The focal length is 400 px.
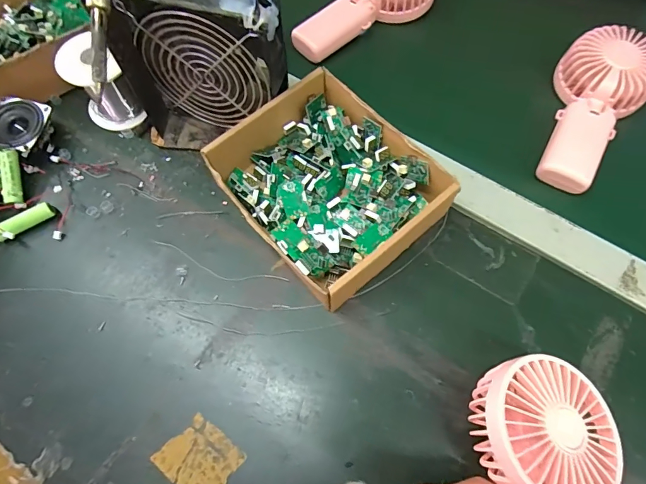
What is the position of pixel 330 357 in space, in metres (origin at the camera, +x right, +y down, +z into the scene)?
(0.006, 0.090, 0.313)

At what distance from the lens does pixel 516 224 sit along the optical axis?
350mm

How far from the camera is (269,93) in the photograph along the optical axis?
0.338m

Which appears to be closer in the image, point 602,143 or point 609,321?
point 609,321

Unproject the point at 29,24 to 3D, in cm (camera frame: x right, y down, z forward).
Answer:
(-30.6, -22.8, 42.0)

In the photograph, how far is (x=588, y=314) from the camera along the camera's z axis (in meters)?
0.318

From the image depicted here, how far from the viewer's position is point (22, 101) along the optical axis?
38.6cm

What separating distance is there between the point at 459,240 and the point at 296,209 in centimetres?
14.2

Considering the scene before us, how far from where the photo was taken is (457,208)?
1.162ft

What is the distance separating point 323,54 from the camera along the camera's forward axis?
1.415 ft

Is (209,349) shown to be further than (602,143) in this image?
No

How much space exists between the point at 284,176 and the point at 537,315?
239 mm

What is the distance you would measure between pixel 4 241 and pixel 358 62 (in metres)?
0.391

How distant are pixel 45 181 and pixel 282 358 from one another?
28.3cm

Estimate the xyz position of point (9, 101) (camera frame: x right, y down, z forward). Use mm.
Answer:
(-296, -133, 379)

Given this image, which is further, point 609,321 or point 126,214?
point 126,214

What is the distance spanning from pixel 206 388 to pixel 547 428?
232 millimetres

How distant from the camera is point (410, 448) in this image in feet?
0.937

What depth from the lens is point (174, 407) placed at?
301 millimetres

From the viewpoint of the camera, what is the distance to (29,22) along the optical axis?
0.420m

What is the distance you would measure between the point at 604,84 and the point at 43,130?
21.07 inches

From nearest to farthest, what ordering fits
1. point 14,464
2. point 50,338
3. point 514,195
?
point 14,464
point 50,338
point 514,195

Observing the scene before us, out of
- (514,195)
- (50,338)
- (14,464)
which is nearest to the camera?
(14,464)
